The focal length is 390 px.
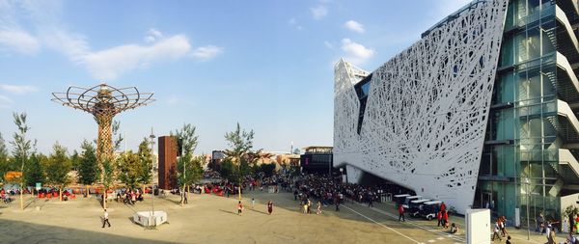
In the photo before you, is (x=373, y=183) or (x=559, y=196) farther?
(x=373, y=183)

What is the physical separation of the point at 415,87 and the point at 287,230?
2595 cm

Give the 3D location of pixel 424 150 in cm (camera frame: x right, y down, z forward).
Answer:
(1452, 312, 4169)

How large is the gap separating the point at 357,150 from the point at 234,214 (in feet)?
110

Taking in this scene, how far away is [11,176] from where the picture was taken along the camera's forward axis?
150ft

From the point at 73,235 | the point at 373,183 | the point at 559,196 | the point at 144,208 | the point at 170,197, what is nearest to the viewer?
the point at 73,235

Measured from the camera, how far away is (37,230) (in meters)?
27.6

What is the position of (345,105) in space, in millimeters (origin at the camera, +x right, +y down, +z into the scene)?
(10532, -3061, 72125)

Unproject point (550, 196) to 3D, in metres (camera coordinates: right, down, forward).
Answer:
(19.61, 5.58, 29.05)

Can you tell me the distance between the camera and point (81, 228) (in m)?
28.4

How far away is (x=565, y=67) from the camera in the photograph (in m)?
29.6

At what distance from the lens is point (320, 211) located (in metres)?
36.4

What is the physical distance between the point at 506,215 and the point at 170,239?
2664 centimetres

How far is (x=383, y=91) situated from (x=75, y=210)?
40.4 meters

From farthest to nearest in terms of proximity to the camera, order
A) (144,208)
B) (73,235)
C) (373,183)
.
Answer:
(373,183) → (144,208) → (73,235)

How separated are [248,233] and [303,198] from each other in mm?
13854

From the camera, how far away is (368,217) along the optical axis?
33406mm

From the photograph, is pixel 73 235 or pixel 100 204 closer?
pixel 73 235

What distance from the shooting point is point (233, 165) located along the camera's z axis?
49.3 meters

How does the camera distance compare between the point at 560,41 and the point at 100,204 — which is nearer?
the point at 560,41

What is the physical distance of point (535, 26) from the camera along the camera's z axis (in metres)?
30.2

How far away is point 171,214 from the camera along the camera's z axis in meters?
35.6

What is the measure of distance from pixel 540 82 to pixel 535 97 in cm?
130
